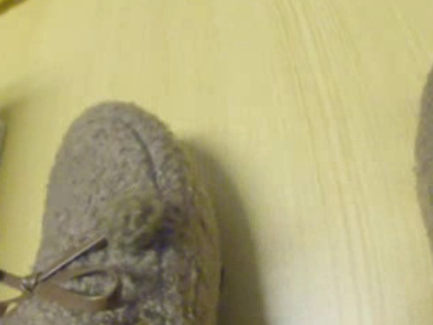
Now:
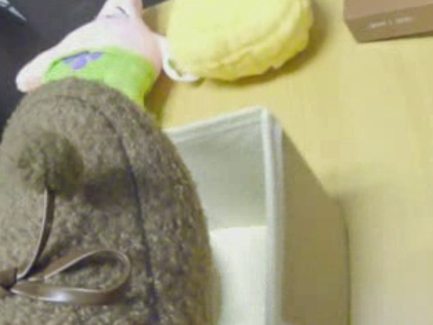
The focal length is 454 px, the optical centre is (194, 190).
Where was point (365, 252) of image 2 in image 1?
[11, 162]
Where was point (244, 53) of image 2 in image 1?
out of view
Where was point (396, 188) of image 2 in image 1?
[53, 94]
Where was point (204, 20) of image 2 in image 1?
out of view
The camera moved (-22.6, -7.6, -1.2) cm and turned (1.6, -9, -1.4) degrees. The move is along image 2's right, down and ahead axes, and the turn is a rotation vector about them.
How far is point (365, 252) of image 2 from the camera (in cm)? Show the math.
Same point in image 1: (11, 162)
Lens distortion: too large to triangulate
Depth by eye ~ 35.2 cm
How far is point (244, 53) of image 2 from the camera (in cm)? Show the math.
Same point in image 1: out of view, so can't triangulate
Depth by eye ~ 43.0 cm
